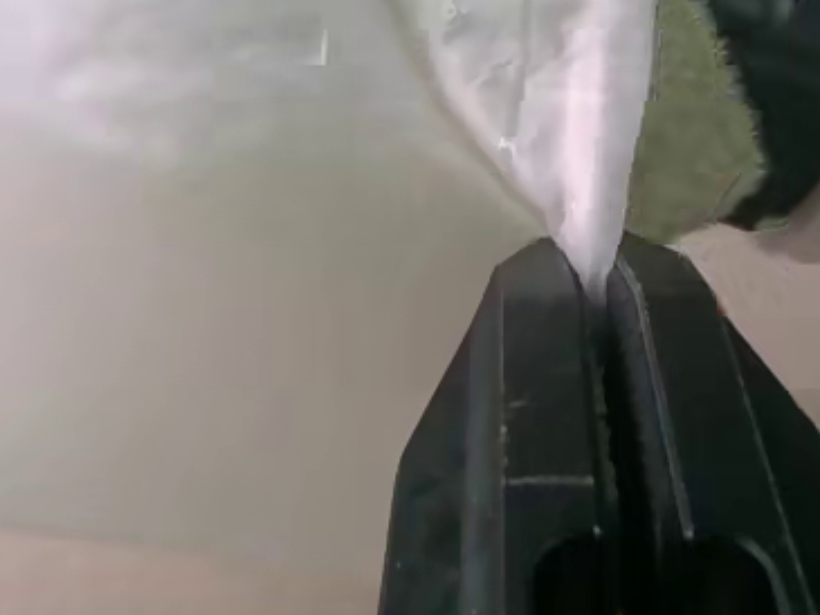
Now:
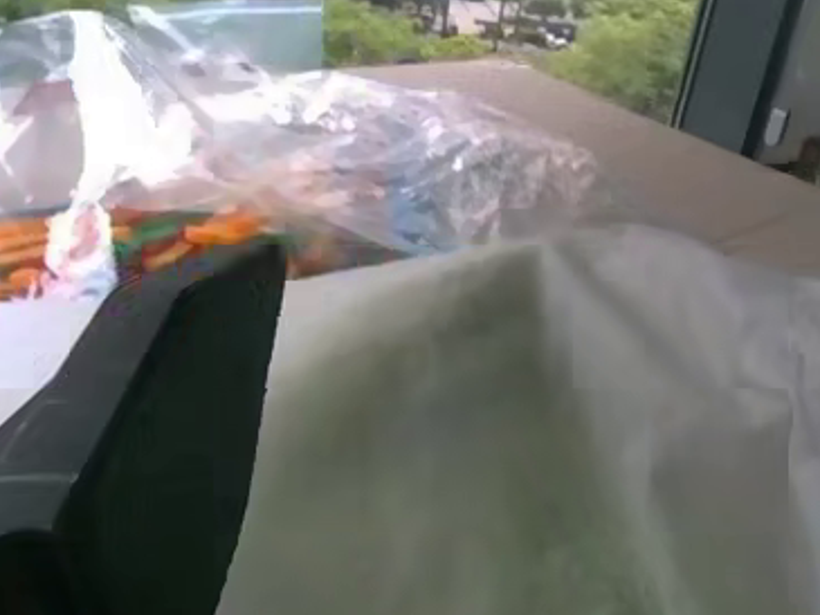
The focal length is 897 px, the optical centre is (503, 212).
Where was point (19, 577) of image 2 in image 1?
on the gripper
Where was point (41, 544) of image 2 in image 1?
on the gripper
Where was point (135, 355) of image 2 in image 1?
on the gripper
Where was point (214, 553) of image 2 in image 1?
on the gripper
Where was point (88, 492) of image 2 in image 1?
on the gripper
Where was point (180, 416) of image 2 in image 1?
on the gripper
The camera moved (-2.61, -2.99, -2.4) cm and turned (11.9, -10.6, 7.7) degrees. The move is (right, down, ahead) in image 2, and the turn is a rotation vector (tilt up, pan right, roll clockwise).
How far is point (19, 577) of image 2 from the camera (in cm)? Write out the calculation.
Same point in image 1: it moves with the camera, so can't triangulate
Depth by eye ≈ 5.6 cm
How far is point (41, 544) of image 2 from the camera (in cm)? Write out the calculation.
Same point in image 1: it moves with the camera, so can't triangulate
Depth by eye ≈ 5.6 cm
